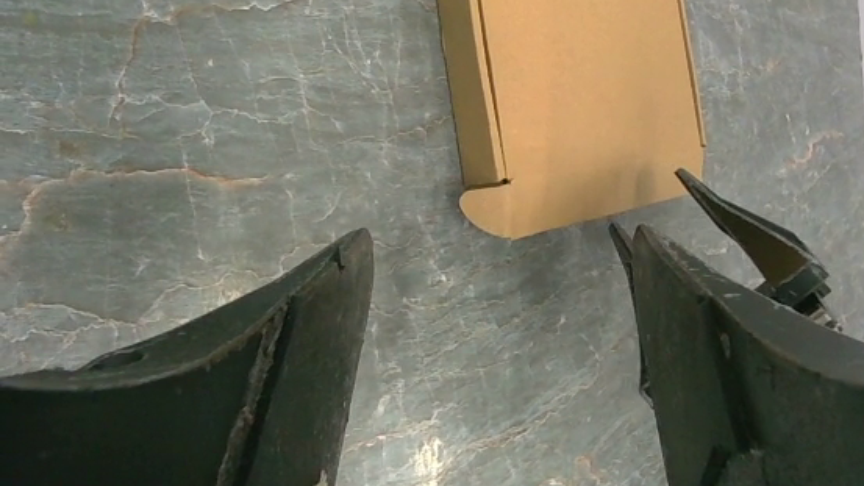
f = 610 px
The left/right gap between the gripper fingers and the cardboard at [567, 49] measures 4 cm right.
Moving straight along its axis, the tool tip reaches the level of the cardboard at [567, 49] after 20 cm.
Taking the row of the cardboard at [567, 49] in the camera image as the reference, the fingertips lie below it.
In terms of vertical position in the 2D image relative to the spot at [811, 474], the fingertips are further up.
